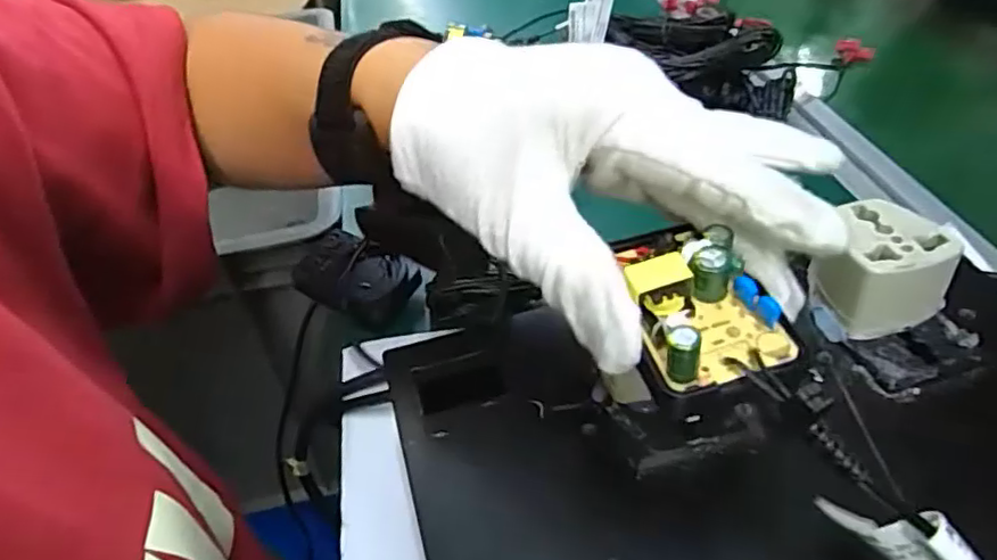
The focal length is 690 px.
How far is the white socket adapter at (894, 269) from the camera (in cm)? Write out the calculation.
Edge pixels: (807, 268), (957, 268)
Real span ≈ 5.1 cm
Span in the image = 957 − 807 = 150 px
Distance = focal length × real span / span in the image = 690 × 5.1 / 150 = 23.5 cm
